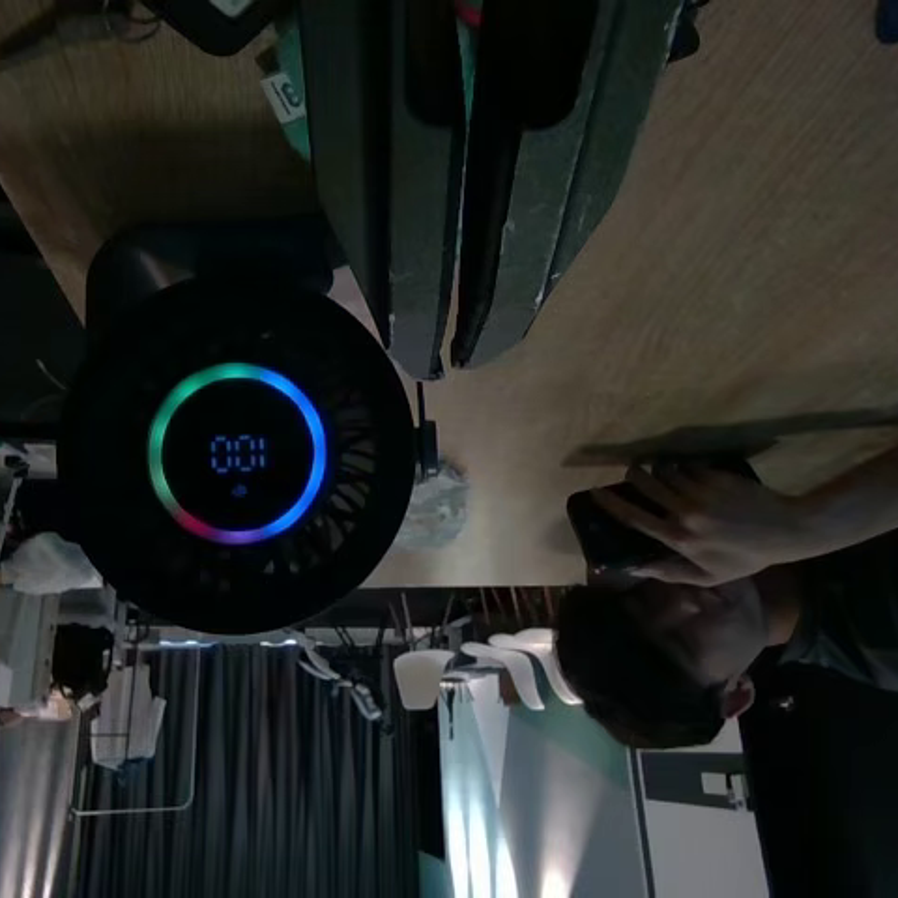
Q1. The round black fan near x=240, y=444 — how wide is it in reality?
[A] 123 millimetres
[B] 62 millimetres
A1. A

